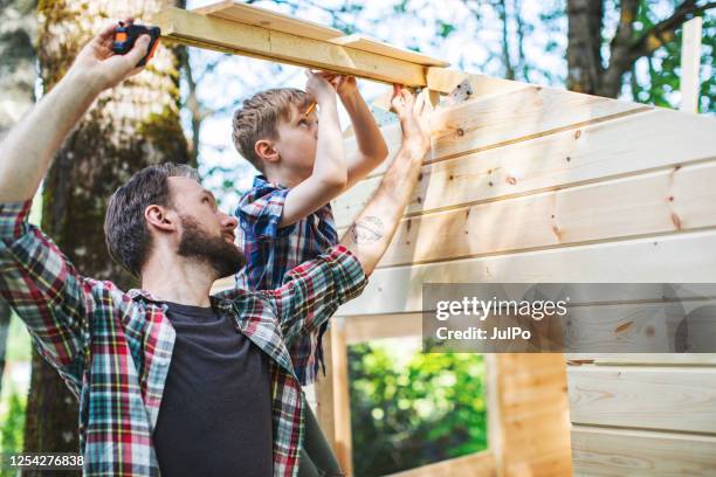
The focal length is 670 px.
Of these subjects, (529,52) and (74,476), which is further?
(529,52)

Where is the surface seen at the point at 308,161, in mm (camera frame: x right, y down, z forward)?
(-167, -257, 2260)

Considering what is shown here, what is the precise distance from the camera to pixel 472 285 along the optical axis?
247cm

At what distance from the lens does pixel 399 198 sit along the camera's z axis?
2439mm

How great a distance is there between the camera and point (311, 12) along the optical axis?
6.36 m

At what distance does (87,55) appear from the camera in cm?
147

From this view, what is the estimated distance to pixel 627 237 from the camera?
2.04 meters

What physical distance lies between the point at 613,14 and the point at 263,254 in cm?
722

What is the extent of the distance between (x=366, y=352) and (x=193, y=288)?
699 cm

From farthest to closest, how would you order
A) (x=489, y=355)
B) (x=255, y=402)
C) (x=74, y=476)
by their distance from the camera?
(x=489, y=355) → (x=74, y=476) → (x=255, y=402)

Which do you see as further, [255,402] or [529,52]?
[529,52]

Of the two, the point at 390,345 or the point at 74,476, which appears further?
the point at 390,345

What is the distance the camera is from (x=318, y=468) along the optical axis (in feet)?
7.32

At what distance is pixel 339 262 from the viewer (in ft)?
7.05

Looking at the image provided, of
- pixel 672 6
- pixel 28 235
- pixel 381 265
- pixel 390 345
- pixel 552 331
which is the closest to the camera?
pixel 28 235

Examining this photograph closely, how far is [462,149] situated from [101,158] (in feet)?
6.94

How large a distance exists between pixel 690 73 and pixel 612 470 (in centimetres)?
131

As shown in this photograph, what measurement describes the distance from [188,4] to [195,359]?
207 inches

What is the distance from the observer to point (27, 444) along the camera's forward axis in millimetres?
3838

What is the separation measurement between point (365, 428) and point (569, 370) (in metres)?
6.54

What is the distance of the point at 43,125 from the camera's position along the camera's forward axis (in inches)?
53.7

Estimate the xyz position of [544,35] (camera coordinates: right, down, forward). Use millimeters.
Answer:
(2257, -2456, 8148)

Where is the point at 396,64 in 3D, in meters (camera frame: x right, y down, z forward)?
(0.13, -0.61, 2.37)
